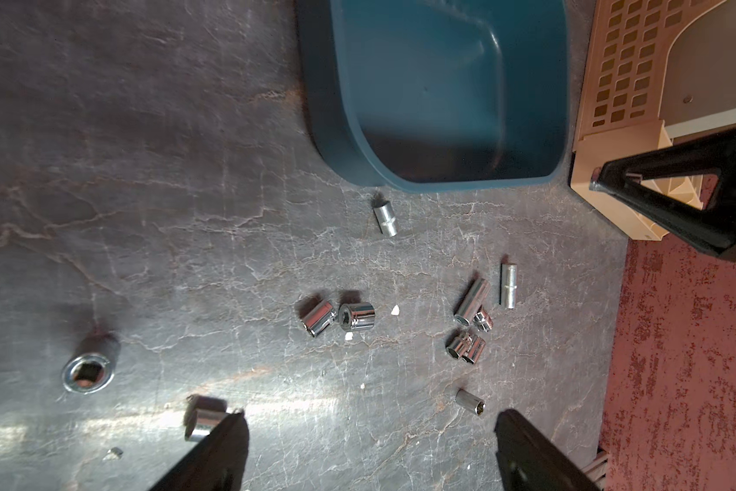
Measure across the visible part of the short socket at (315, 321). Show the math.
Real size ~ 2.2 cm
Endpoints: (306, 330), (332, 306)
Size in the image = sqrt((332 - 306)**2 + (330 - 306)**2) = 35 px
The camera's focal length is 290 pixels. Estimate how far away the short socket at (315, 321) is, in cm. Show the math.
Depth = focal length * real size / size in the image = 290 * 2.2 / 35 = 18.2 cm
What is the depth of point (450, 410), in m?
0.31
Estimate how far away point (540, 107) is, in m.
0.28
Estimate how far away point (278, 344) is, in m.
0.20
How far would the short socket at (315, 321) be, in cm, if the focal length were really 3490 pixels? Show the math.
Depth = focal length * real size / size in the image = 3490 * 2.2 / 35 = 219.4 cm
